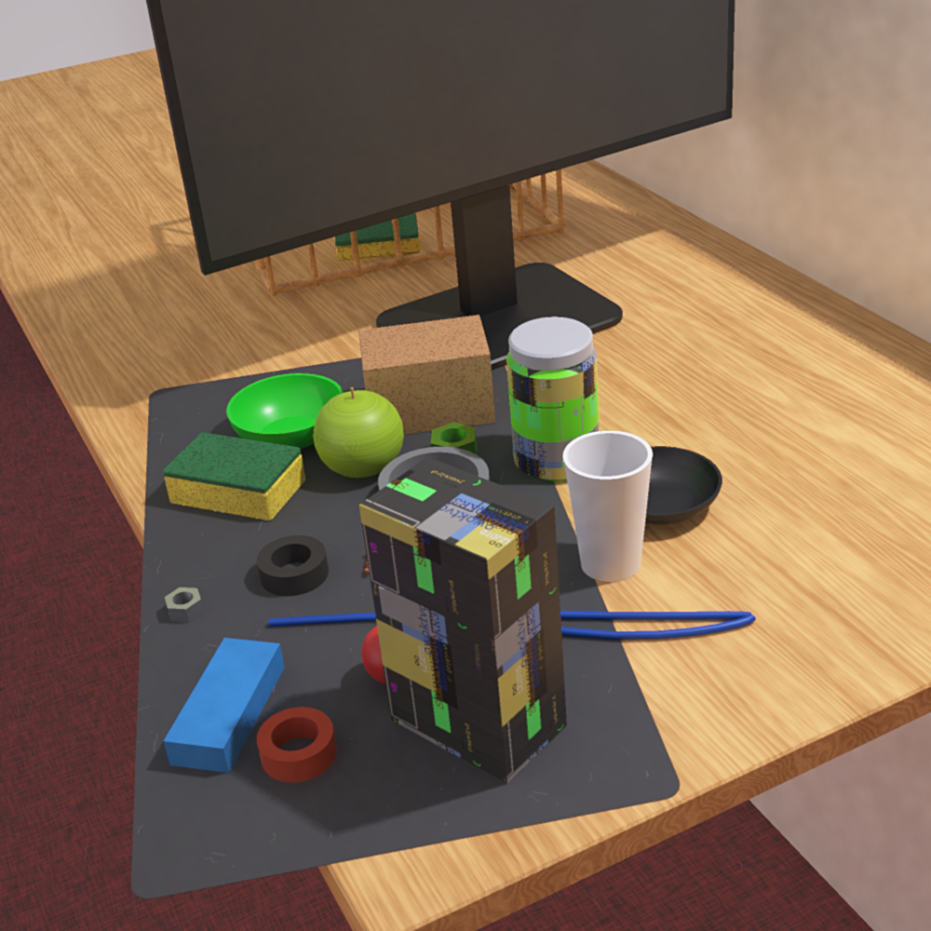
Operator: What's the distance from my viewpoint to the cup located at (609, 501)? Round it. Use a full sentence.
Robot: Measured from the camera, the cup located at (609, 501) is 101 centimetres away.
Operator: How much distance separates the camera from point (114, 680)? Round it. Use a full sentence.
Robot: Along the camera's viewing axis, point (114, 680) is 231 centimetres out.
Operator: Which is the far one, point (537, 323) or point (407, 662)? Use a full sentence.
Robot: Measured from the camera, the farther of point (537, 323) and point (407, 662) is point (537, 323).
